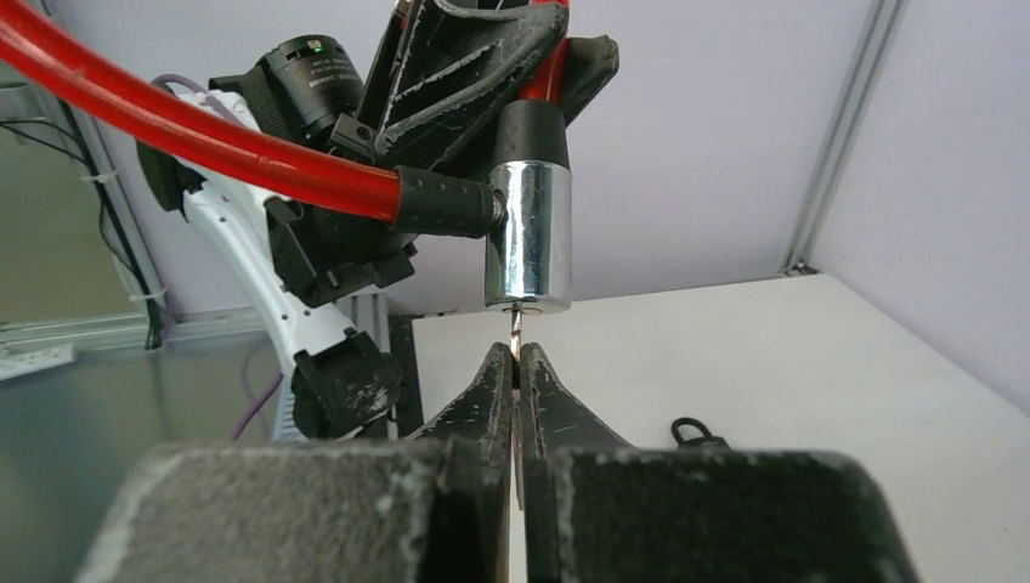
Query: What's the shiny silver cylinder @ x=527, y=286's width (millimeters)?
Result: 21 millimeters
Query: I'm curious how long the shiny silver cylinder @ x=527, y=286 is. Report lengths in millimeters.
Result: 40 millimeters
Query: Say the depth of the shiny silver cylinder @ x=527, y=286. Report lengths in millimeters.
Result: 132 millimeters
